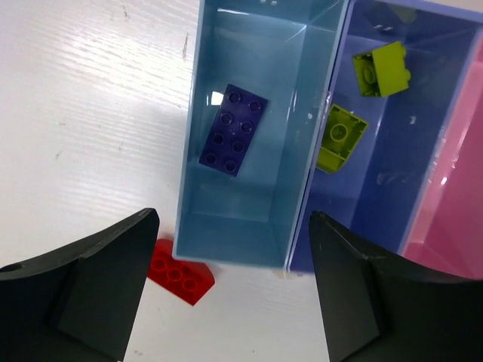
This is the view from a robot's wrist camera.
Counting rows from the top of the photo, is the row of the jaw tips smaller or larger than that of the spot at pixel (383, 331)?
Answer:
smaller
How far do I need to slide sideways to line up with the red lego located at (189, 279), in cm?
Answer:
left by 3.9 cm
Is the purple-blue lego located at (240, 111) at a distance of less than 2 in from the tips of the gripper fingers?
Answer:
no
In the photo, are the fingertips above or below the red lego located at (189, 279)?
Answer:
above
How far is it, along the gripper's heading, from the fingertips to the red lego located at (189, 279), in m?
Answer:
0.015 m
